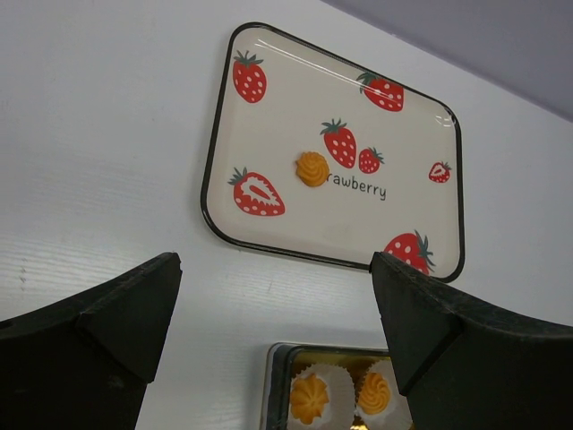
In the comparison of the white strawberry-printed tray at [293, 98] and the printed strawberry at [255, 196], the gripper's nearest is the printed strawberry.
